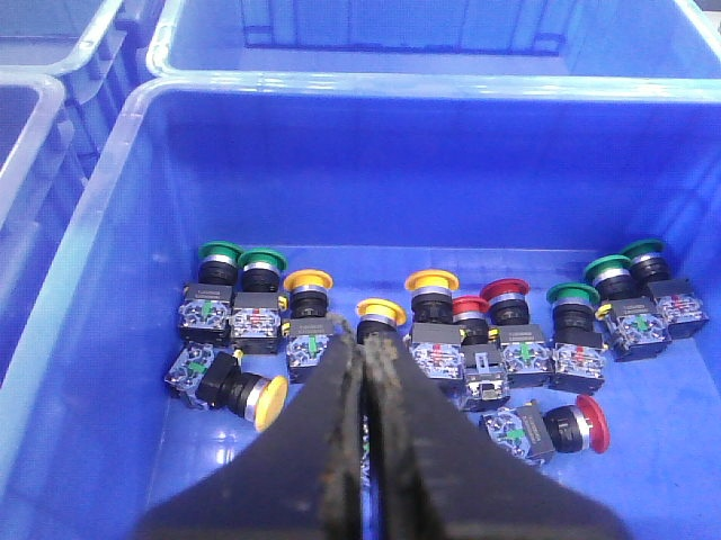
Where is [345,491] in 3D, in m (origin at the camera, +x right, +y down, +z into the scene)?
(-0.002, 0.030, 0.068)

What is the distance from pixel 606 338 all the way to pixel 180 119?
34.8cm

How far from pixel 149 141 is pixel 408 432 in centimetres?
32.2

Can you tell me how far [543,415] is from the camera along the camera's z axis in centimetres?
38.7

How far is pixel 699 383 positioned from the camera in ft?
1.36

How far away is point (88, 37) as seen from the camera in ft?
1.29

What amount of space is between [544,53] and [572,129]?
13.49 inches

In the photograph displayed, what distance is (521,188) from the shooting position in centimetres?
42.7

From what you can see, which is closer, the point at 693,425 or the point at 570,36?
the point at 693,425

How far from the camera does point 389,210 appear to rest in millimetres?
443

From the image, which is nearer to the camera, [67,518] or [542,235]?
[67,518]

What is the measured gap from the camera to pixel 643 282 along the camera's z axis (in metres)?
0.44

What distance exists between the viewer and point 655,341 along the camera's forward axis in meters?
0.40

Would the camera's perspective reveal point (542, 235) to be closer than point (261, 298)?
No

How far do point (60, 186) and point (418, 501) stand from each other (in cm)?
35.4

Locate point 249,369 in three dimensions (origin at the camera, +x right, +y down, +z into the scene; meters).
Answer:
(-0.081, 0.088, 0.401)

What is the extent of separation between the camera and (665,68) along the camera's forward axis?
47.3 cm

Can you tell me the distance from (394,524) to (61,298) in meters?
0.23

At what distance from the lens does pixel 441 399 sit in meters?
0.08

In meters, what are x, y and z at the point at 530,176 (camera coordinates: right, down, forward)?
(0.126, -0.053, 0.417)

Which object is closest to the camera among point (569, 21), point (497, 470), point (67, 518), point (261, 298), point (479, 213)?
point (497, 470)

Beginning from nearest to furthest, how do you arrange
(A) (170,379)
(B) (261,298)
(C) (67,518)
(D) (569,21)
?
(C) (67,518) → (A) (170,379) → (B) (261,298) → (D) (569,21)

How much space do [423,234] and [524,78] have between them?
0.486 feet
